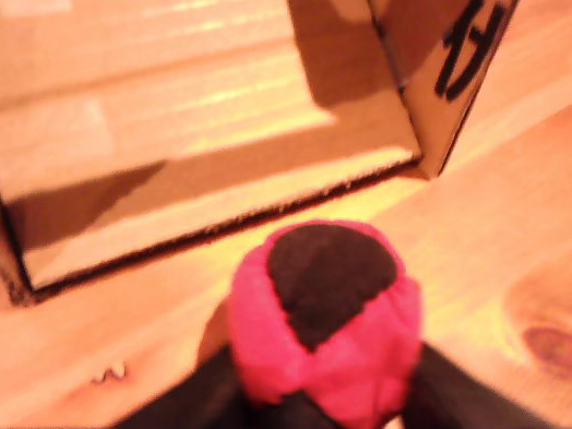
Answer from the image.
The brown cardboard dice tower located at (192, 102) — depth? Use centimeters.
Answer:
16.1
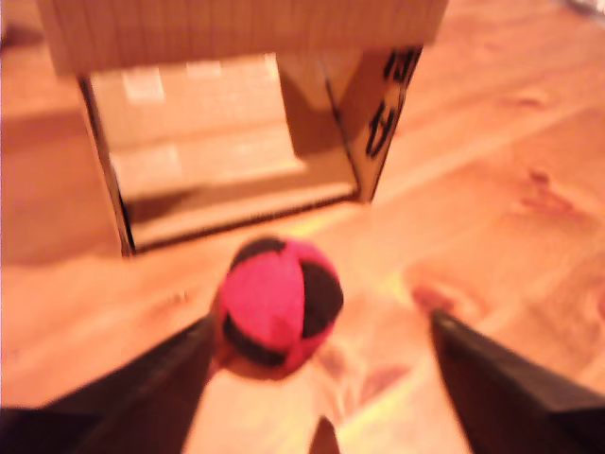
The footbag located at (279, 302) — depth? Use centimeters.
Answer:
17.8
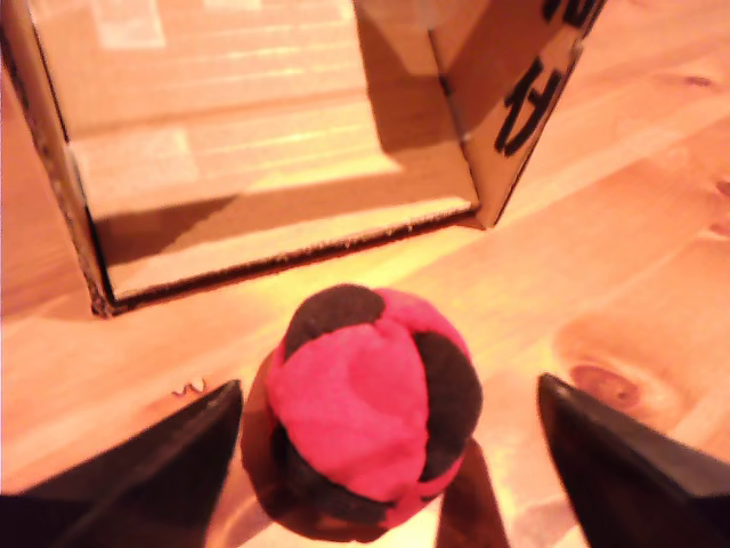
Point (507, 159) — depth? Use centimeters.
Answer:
18.9
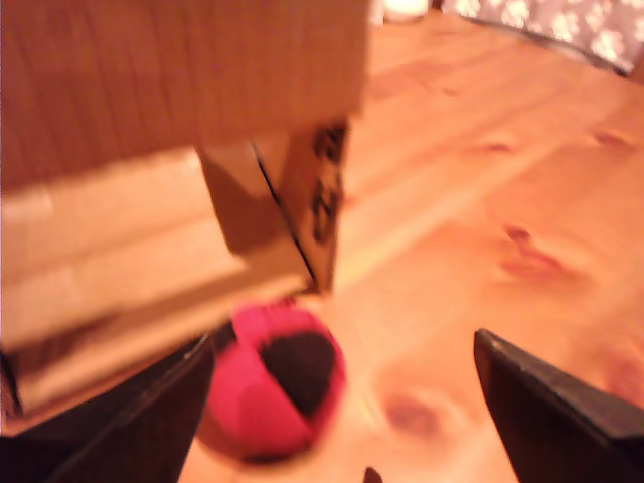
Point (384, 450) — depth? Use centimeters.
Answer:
18.7
